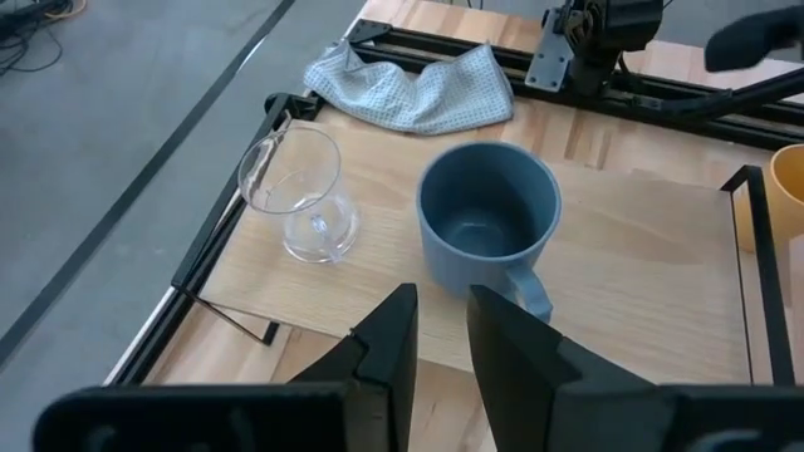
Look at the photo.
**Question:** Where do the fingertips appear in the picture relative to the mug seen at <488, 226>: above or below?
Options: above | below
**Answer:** below

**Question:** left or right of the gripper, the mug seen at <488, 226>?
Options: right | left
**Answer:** right

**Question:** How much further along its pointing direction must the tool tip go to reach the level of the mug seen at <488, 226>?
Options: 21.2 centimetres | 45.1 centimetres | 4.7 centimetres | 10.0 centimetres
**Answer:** 21.2 centimetres

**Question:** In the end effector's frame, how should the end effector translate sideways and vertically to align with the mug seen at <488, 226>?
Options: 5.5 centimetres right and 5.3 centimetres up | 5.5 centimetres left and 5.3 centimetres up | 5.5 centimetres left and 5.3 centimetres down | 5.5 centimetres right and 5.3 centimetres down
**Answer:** 5.5 centimetres right and 5.3 centimetres down

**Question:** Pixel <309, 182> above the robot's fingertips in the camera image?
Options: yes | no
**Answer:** yes

